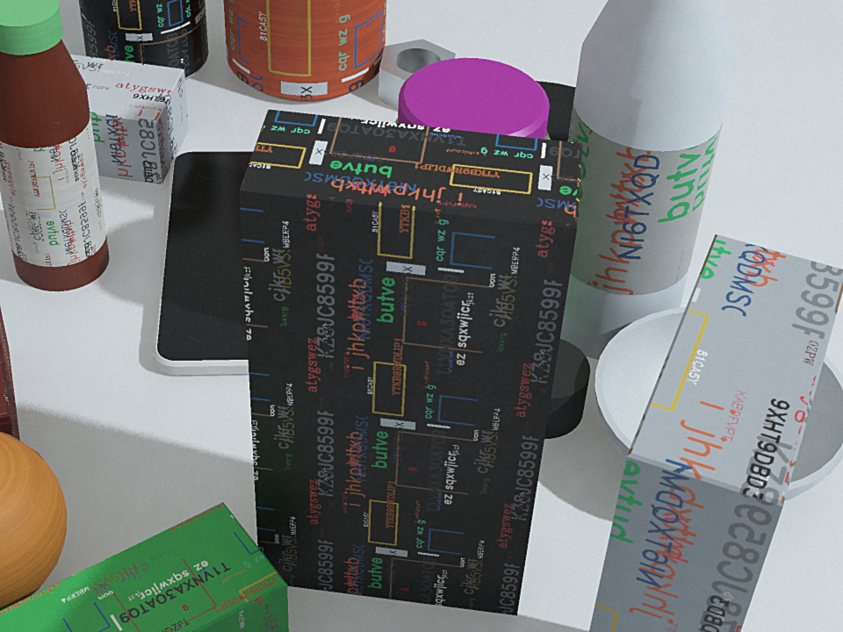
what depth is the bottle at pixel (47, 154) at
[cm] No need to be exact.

~60 cm

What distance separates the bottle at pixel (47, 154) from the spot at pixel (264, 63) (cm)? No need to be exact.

~18 cm

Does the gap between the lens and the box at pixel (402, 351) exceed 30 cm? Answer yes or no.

Yes

